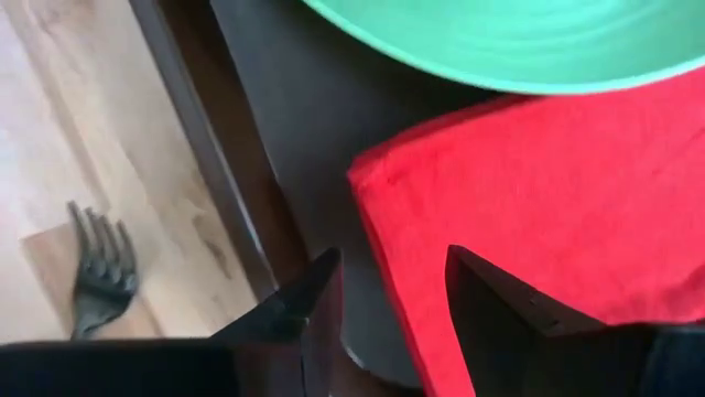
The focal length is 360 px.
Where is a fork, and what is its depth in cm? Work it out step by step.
Pixel: (106, 275)
Endpoints: (102, 216), (104, 325)
Size in the image = sqrt((104 - 102)^2 + (325 - 216)^2) = 109 px
Physical size: about 5.2 cm
Distance from the camera = focal length * physical size / size in the image = 360 * 5.2 / 109 = 17.2 cm
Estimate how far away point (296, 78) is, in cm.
15.2
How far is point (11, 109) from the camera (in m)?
0.155
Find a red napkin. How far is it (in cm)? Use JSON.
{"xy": [554, 182], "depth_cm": 13.9}
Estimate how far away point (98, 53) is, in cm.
15.3
